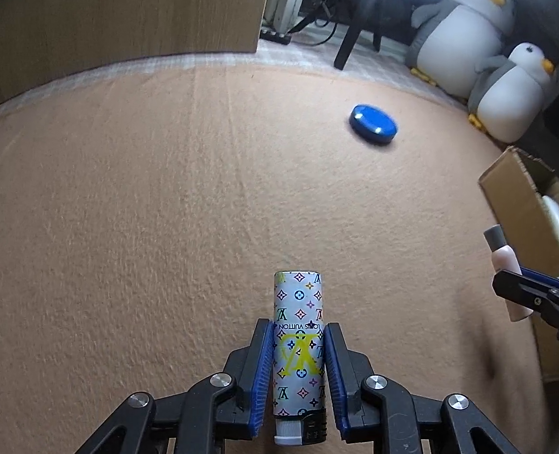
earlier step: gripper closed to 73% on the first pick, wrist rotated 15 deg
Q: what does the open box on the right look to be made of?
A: cardboard
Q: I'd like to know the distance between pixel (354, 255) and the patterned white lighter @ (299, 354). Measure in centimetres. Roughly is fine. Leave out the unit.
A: 9
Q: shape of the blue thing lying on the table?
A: round, like a thick disc
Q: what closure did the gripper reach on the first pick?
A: 73%
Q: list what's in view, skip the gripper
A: patterned white tube, blue disc, penguin toys, open brown box, white and grey tube
